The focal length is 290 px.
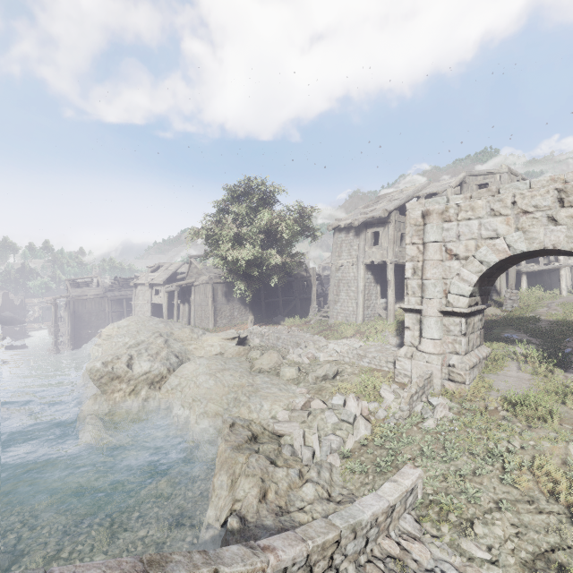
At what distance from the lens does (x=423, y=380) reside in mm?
9031

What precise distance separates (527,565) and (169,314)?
45.7m

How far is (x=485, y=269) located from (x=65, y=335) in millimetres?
55592

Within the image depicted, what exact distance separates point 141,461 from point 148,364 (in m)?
4.45

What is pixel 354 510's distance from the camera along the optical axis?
15.3 ft

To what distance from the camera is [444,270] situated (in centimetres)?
961

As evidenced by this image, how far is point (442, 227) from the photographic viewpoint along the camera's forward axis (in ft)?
31.6

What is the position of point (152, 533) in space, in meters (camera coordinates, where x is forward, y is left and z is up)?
(6.94, 3.24, -5.97)

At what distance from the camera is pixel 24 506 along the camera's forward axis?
8.35 m

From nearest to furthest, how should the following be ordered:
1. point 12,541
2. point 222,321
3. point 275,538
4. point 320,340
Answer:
point 275,538, point 12,541, point 320,340, point 222,321

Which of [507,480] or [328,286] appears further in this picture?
[328,286]

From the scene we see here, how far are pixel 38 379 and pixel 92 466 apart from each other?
17656mm

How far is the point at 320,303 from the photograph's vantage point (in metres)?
53.1

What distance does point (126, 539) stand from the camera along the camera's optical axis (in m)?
6.88

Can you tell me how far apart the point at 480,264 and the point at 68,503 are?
14464mm

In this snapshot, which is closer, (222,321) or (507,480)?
(507,480)

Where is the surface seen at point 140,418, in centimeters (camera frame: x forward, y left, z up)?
(1332, 681, -614)

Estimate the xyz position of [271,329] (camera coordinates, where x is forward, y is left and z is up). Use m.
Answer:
(20.69, 1.07, -3.14)

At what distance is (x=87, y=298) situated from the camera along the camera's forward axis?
49.4m

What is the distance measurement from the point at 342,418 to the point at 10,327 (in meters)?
81.3

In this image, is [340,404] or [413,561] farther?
[340,404]

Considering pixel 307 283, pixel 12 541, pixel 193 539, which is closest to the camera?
pixel 193 539

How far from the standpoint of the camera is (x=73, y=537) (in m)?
7.05
